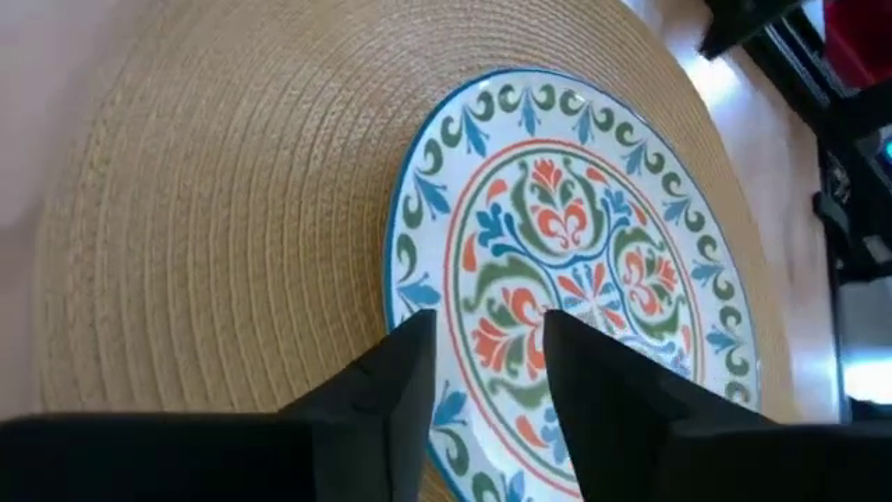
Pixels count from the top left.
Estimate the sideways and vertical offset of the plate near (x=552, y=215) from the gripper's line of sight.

35 millimeters right and 4 millimeters up.

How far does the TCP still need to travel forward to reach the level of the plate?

98 millimeters.

